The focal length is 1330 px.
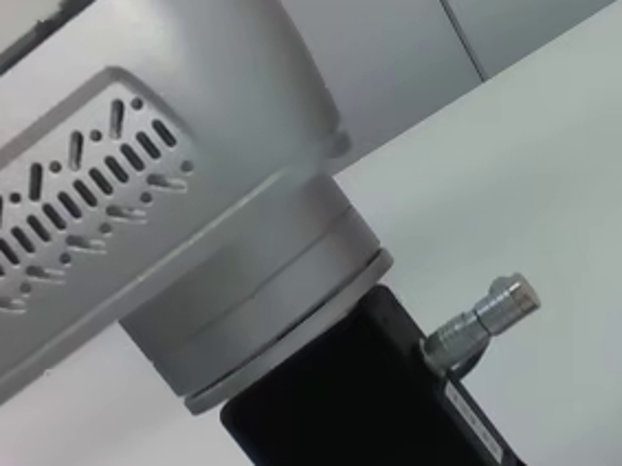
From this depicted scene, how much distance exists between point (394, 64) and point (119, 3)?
569 millimetres

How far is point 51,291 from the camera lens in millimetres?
256

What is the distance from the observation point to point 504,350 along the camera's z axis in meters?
0.533

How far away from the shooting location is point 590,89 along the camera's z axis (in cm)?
68.8

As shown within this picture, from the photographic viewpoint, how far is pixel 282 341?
0.888 feet

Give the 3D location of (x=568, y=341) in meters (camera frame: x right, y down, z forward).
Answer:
(0.100, 0.043, 0.516)

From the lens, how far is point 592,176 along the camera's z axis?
0.610 meters

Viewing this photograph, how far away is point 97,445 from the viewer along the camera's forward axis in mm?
648

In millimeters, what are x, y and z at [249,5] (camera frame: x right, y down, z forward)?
(-11, -42, 249)

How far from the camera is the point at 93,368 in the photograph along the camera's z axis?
72.0 cm

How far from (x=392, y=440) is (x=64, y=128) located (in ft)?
0.307

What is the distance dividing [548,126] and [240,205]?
45.2cm

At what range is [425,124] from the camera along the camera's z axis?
2.501 feet

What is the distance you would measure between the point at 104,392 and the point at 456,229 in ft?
0.644

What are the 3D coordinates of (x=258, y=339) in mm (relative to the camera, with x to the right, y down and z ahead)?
(-10, 21, 270)

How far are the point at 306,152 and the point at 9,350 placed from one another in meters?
0.067

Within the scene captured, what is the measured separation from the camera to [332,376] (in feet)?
0.909
